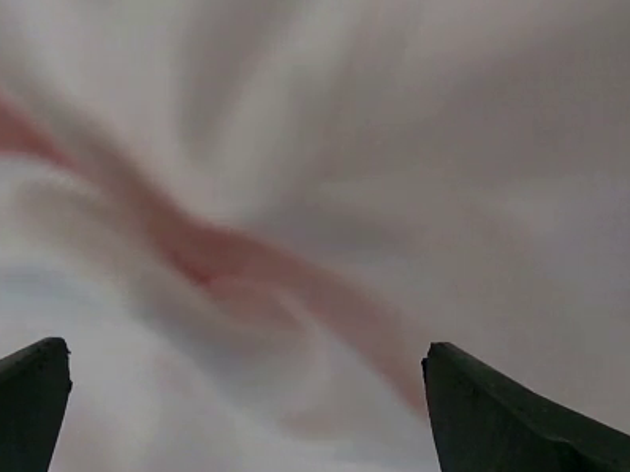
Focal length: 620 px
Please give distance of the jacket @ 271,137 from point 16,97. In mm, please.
86
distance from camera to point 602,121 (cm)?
19.5
